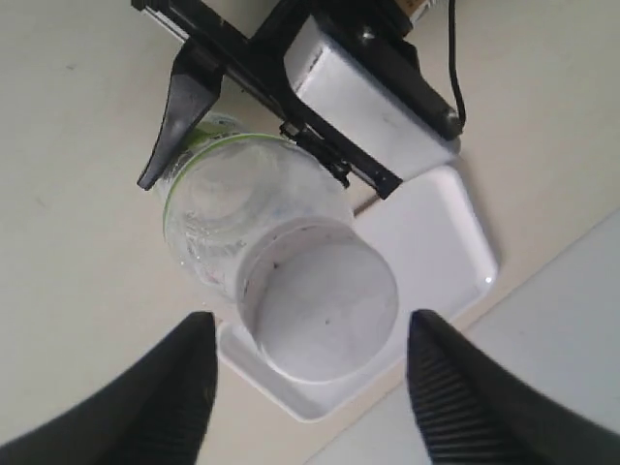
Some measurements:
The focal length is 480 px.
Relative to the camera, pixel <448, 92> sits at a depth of 38.5 cm.
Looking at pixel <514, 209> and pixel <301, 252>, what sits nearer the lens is pixel <301, 252>.
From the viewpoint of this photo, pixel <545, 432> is 6.8 cm away.
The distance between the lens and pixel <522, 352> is 50.6 cm.
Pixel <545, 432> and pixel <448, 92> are 35.1 cm apart.
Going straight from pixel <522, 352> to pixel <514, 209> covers 15.1 cm.
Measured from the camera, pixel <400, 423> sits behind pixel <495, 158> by 8.4 cm.
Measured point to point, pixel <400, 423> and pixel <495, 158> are 30.1 cm apart.
